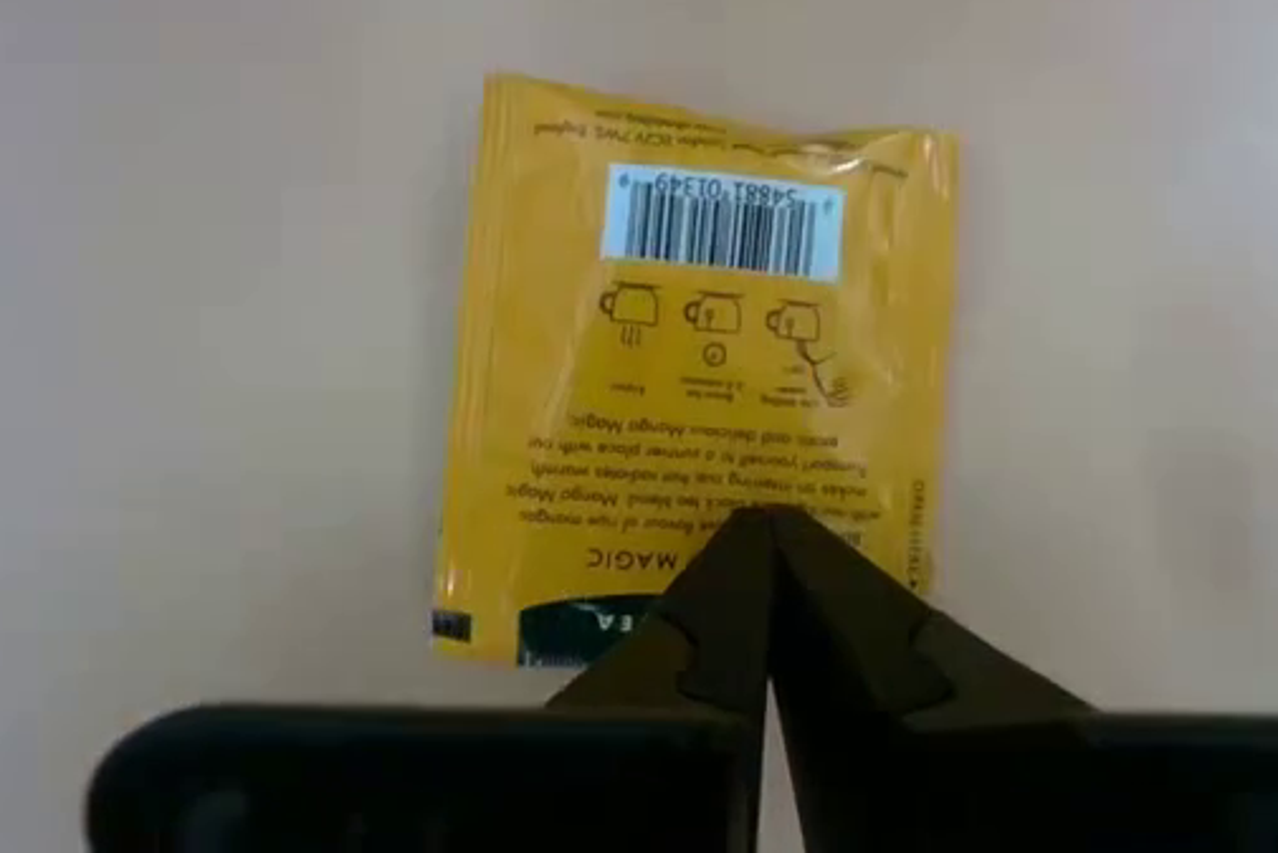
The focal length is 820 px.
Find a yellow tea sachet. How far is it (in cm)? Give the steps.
Pixel: (699, 358)
Opposite edges: (457, 364), (944, 403)
Span in the image = √((944 - 457)² + (403 - 364)²) = 489 px
Actual span ≈ 6.4 cm
Distance from the camera = focal length · actual span / span in the image = 820 · 6.4 / 489 = 10.7 cm
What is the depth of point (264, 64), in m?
0.109
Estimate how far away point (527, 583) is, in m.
0.104
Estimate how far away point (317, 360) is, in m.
0.107
